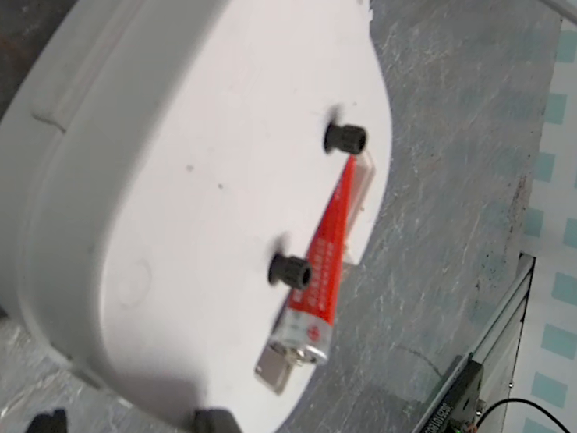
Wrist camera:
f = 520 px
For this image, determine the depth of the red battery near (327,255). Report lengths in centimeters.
12.8
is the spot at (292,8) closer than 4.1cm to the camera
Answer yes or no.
No
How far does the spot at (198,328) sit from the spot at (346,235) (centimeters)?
5.8
